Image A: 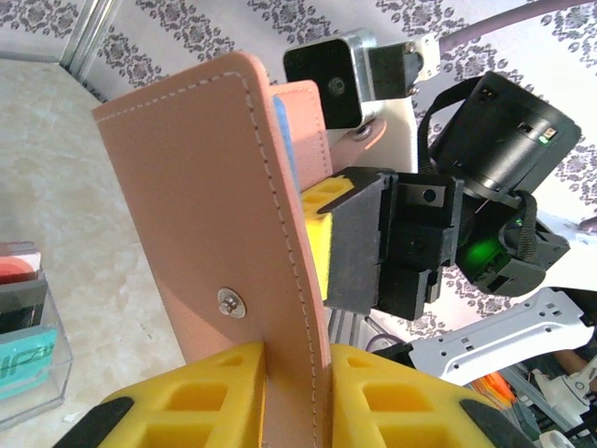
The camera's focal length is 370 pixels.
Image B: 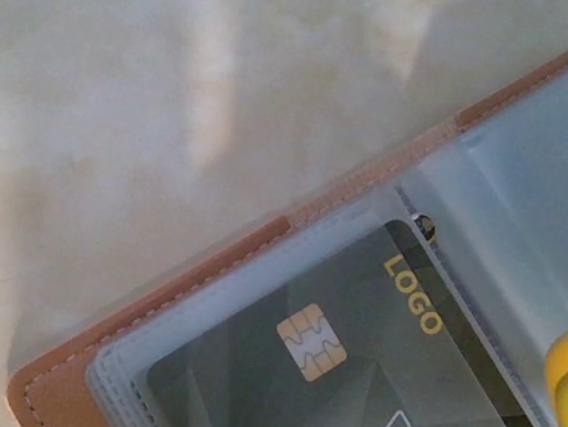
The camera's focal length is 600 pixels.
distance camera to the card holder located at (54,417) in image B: 3.6 in
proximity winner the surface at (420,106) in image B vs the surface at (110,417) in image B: The surface at (110,417) in image B
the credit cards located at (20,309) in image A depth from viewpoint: 11.4 in
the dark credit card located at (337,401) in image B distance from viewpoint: 4.0 in
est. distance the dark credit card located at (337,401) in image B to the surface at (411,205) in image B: 1.6 in
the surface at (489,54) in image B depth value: 5.7 in
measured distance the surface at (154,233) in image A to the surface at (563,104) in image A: 26.5 in
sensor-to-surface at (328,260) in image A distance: 5.2 in
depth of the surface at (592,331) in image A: 15.3 in
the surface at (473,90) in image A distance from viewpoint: 8.4 in
